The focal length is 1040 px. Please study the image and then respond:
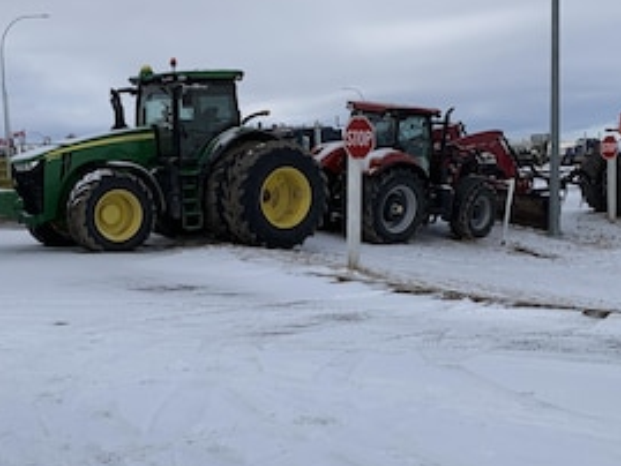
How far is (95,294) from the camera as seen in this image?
28.6 feet

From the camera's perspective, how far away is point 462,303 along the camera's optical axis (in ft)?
25.7

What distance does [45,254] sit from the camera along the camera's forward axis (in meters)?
12.7

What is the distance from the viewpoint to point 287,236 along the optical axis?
1409 centimetres

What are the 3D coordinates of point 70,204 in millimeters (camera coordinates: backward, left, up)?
(-12860, 3020, 356)

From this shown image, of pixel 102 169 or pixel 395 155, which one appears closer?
pixel 102 169

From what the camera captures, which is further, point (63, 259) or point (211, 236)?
point (211, 236)

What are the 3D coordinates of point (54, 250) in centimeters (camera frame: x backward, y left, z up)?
(-1339, 336, -24)

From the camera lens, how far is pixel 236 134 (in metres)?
13.9

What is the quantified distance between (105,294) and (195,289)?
2.81ft

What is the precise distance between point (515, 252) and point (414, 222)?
1.63 metres

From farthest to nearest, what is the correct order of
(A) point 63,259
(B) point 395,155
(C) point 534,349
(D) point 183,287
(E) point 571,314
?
(B) point 395,155
(A) point 63,259
(D) point 183,287
(E) point 571,314
(C) point 534,349

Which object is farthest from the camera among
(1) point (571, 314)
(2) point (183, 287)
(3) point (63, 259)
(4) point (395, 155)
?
(4) point (395, 155)

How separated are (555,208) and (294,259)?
822 cm

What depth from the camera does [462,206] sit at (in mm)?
17977

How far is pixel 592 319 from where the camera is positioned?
22.5 feet

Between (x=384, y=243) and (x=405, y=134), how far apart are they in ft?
8.02

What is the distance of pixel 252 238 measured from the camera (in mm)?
13612

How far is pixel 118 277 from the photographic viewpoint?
33.2 feet

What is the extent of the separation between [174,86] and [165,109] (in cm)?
35

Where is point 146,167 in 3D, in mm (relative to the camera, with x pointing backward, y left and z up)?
(-13951, 2221, 889)

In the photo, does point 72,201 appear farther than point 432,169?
No

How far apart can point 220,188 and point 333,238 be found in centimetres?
320
